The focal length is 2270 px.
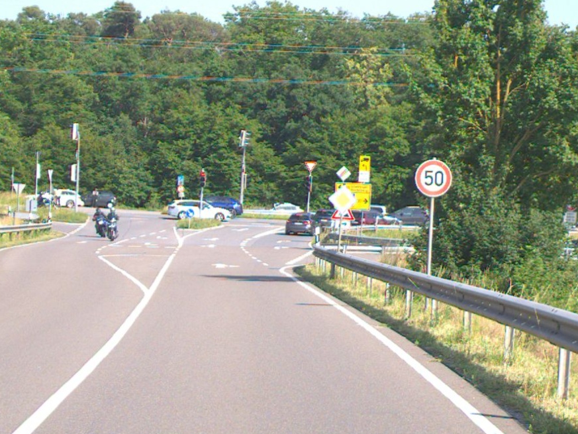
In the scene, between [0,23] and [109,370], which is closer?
[109,370]

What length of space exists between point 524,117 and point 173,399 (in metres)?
31.8

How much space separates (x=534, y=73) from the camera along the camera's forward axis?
4947 cm

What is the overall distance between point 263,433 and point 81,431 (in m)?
1.25

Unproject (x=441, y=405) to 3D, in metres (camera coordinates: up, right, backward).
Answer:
(-1.50, 1.22, -18.16)

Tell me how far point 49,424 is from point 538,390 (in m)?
5.06

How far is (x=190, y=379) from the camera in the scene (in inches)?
811

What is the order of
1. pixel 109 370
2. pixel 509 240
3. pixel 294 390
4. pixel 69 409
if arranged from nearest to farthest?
pixel 69 409, pixel 294 390, pixel 109 370, pixel 509 240

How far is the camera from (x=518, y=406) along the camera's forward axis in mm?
18024

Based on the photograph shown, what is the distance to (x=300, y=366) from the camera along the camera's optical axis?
22.7 metres

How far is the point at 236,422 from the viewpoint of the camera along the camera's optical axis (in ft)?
53.7

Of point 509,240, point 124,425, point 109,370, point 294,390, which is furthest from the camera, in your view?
point 509,240

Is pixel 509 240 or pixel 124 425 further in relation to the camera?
pixel 509 240

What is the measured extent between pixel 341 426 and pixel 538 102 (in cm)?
3303

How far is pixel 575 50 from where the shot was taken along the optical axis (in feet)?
160

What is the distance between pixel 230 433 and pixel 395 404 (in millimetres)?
2814

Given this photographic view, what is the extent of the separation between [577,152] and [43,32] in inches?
515

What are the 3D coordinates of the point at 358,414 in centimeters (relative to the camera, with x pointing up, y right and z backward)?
(-148, 53, -1718)

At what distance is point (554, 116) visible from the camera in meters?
48.4

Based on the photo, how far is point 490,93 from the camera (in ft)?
160

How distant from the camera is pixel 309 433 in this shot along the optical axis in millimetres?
15697

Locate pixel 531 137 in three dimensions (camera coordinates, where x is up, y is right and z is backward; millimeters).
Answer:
(1701, 5260, -49129)

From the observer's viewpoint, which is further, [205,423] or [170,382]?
[170,382]
